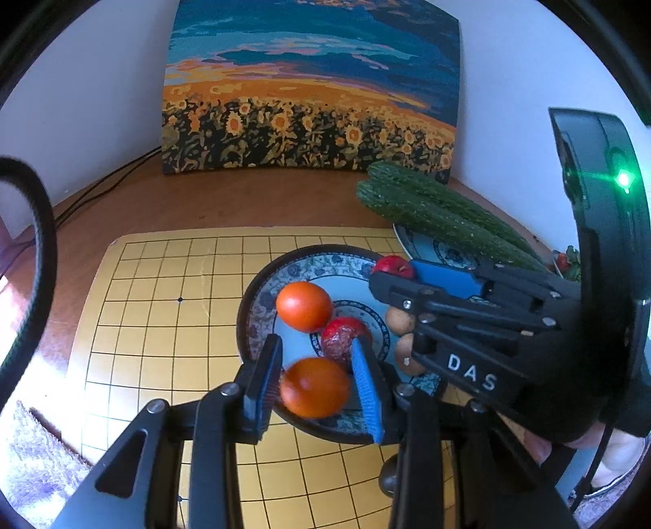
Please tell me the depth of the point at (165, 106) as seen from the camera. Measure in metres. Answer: 0.226 metres
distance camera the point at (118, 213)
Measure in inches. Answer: 8.6 inches
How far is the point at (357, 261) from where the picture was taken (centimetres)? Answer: 20.3 centimetres
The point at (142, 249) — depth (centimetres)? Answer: 18.5 centimetres
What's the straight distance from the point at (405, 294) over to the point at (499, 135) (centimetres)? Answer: 49.9 centimetres
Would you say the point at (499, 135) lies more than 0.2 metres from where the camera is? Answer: Yes
